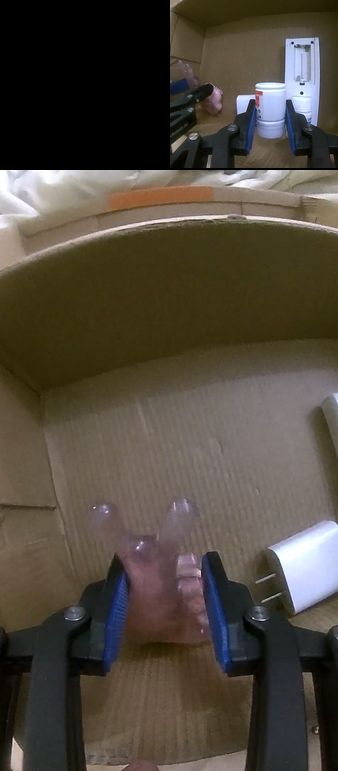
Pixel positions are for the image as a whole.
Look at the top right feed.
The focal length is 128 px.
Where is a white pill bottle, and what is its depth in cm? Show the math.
Location: (270, 108)
Edges: (256, 110), (285, 110)
Size in the image = 285 - 256 = 29 px
True size ≈ 2.4 cm
Depth = focal length × true size / size in the image = 128 × 2.4 / 29 = 10.6 cm
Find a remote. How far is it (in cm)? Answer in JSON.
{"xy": [302, 68], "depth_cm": 15.8}
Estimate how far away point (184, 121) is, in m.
0.092
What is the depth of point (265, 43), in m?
0.199
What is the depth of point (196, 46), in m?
0.230
